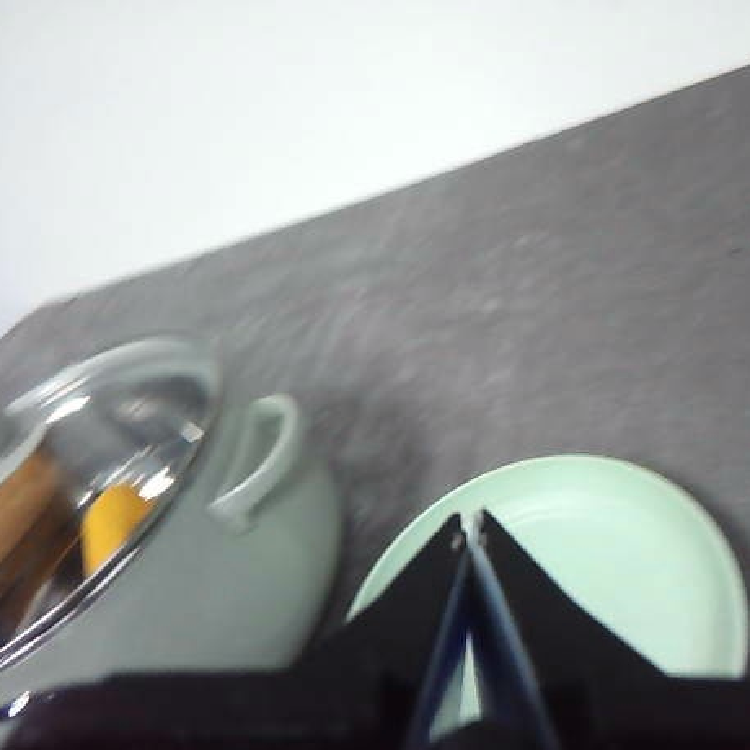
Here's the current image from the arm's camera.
Q1. Would moving the gripper right in the camera's view bring it closer to the lid?
A1. no

Q2. Camera's-eye view: which sideways move, right or left, would risk hitting the lid?
A2. left

Q3. Should someone push the corn leftward, as the camera sees it, to bring it within the gripper's reach?
A3. no

